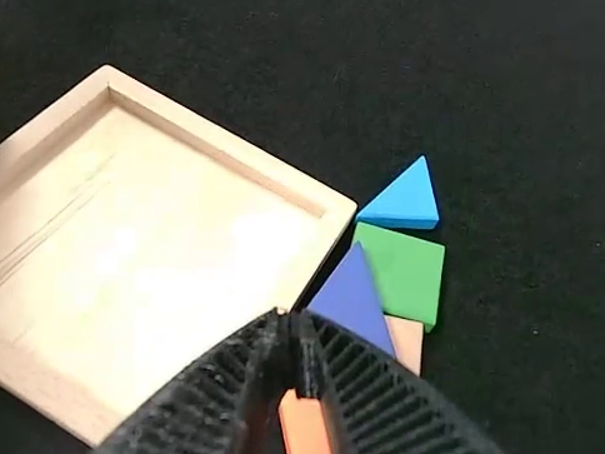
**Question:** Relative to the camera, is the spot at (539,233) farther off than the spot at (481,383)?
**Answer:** Yep

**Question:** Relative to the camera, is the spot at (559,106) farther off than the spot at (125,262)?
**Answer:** Yep

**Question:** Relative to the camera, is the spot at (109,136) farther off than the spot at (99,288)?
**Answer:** Yep

